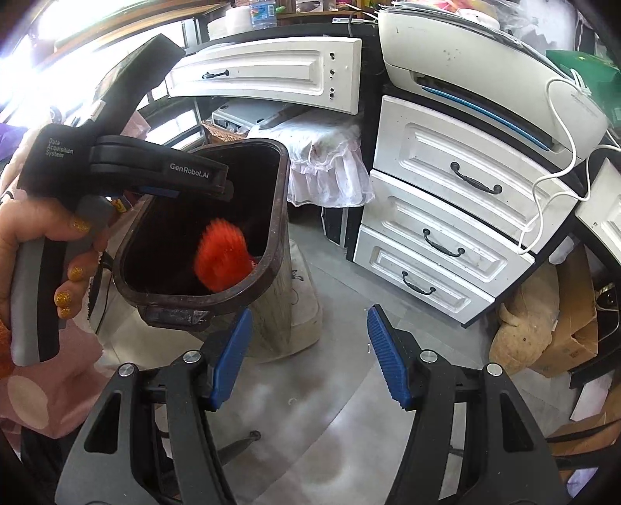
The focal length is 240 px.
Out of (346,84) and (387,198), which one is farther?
(387,198)

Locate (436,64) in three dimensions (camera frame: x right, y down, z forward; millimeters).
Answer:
(188, -281, 238)

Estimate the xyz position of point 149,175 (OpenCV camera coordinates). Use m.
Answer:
(-0.081, -0.038, 0.095)

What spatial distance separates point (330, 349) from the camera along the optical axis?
0.669 m

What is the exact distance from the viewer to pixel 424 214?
0.486m

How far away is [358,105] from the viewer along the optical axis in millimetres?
402

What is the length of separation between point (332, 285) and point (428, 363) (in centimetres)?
73.5

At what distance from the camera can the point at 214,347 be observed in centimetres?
8.3

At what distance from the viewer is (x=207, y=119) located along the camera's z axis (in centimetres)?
83.8

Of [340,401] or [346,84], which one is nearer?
[346,84]

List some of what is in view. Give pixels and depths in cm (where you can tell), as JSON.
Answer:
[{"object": "bin", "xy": [272, 256], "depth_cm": 21.4}, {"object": "sack", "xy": [520, 334]}]

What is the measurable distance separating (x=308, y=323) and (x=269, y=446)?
0.396 metres

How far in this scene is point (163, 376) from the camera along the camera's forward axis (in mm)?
66

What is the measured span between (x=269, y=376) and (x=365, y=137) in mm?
671

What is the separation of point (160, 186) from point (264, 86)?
1.531 ft

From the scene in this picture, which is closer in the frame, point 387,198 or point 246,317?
point 246,317

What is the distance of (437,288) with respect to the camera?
0.594 m

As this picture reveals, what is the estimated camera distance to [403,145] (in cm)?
41.3
